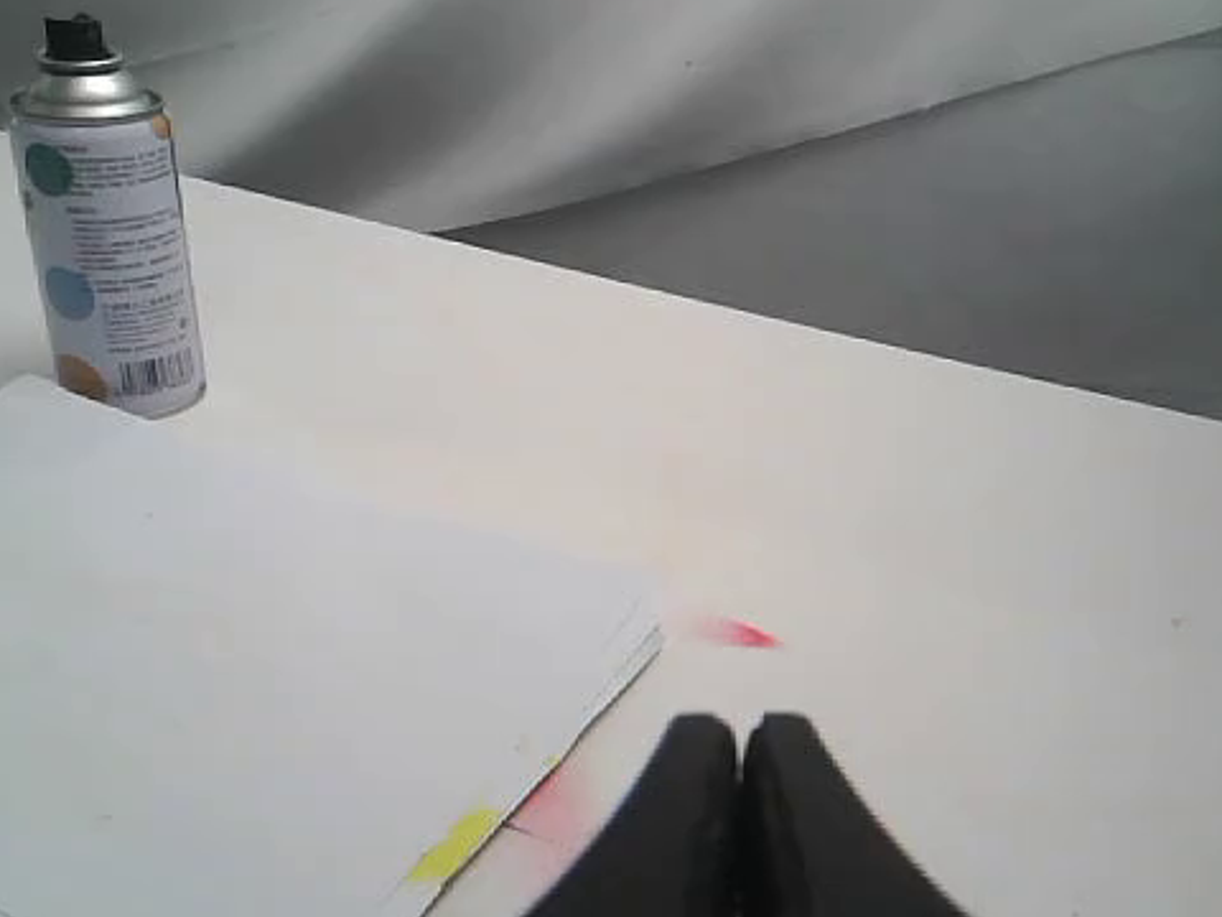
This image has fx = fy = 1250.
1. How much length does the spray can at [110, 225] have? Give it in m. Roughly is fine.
0.17m.
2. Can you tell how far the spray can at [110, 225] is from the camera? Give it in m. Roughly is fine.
0.55m.
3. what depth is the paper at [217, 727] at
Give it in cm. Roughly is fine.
40cm.
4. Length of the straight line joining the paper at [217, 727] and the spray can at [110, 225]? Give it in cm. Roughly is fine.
27cm.
